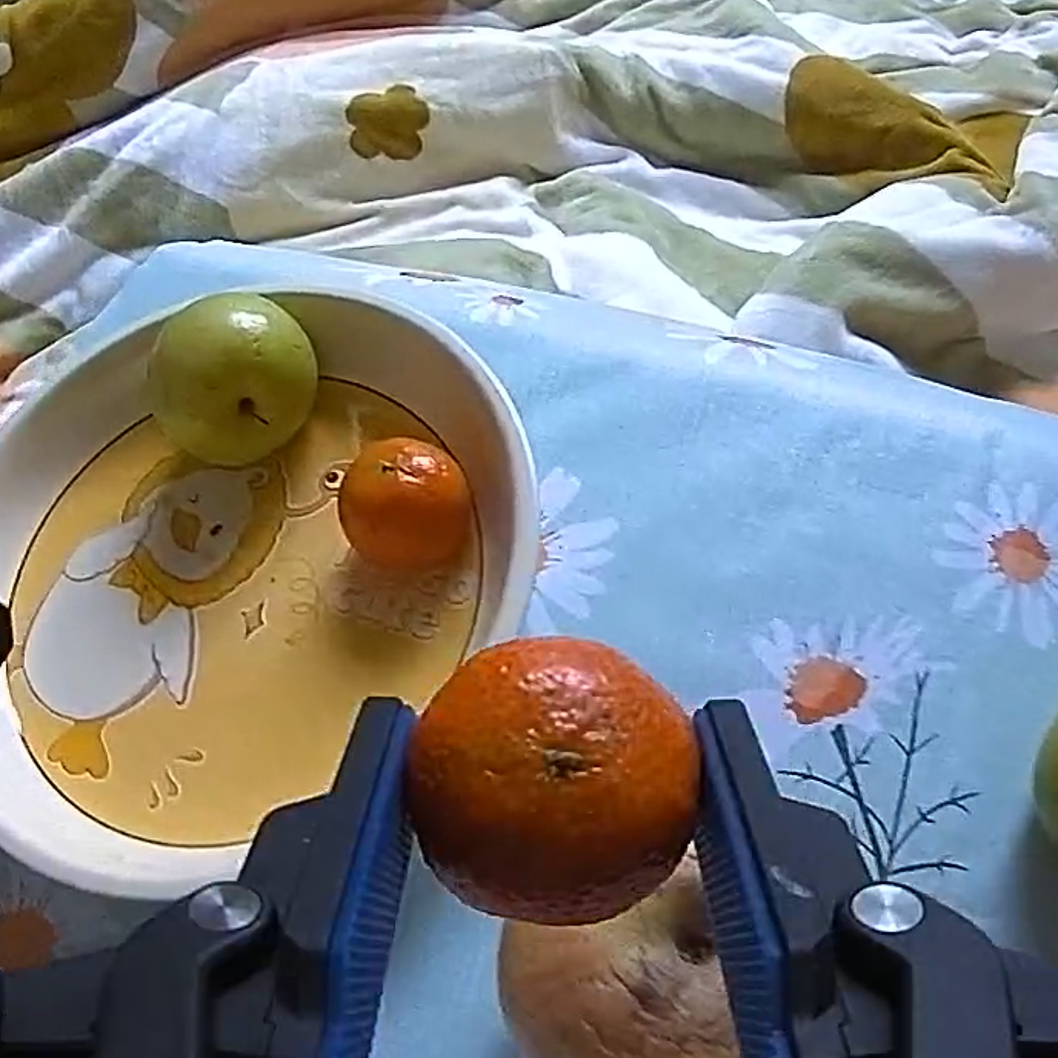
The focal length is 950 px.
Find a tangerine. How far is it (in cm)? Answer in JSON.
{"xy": [551, 777], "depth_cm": 9.9}
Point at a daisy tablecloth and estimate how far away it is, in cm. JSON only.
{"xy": [851, 519], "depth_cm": 27.2}
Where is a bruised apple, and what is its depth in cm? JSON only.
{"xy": [635, 1024], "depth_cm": 14.9}
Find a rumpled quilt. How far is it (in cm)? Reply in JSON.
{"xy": [620, 56], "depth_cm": 67.0}
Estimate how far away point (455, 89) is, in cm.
66.7
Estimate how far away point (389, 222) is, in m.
0.658
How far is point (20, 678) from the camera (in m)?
0.266
